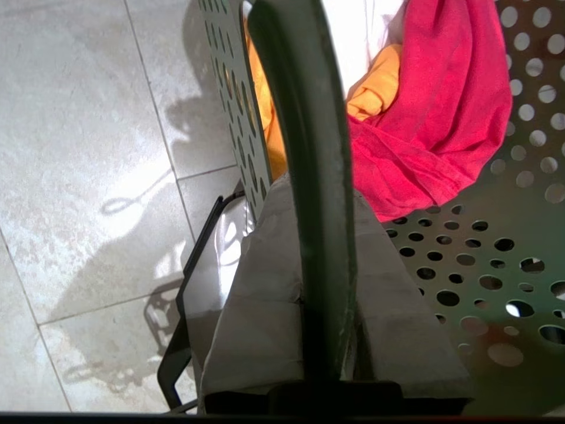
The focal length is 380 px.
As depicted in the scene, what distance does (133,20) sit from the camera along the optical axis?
721 mm

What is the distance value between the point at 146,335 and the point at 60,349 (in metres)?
0.18

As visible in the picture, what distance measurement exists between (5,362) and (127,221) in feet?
1.26

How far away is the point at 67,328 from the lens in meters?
0.77

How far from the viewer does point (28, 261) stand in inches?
29.36

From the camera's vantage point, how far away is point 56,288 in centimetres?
75.8

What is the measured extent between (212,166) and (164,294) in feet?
0.92

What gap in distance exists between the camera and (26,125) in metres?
0.72

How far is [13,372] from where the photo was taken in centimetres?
76.4

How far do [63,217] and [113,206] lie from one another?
10.0cm

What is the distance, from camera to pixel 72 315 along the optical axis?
767 millimetres

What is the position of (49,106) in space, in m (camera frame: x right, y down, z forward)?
(-0.445, -0.201, 0.720)

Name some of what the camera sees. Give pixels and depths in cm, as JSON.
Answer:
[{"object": "tiled floor", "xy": [49, 148], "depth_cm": 72.8}]

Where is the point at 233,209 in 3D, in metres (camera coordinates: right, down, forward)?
(-0.067, -0.004, 0.524)

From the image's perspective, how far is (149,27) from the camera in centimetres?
72.6
